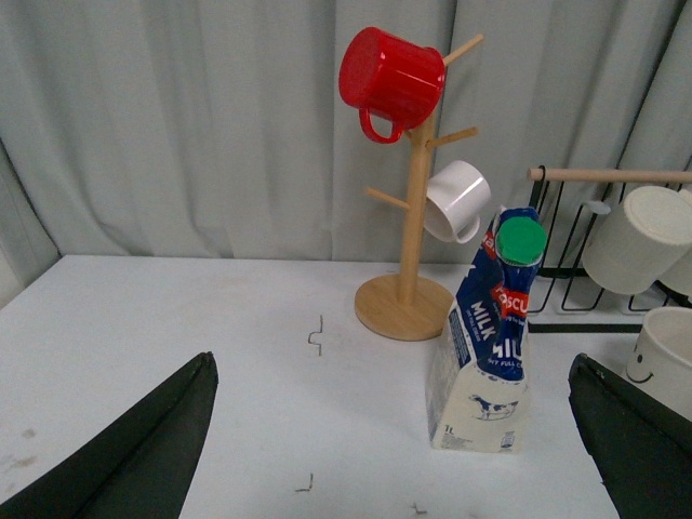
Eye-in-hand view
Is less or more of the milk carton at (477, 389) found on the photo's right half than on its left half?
More

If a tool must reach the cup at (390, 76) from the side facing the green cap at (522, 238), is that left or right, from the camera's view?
Right

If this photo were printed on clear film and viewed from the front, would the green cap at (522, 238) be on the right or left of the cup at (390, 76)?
Right

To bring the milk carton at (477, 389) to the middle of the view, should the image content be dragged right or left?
Left

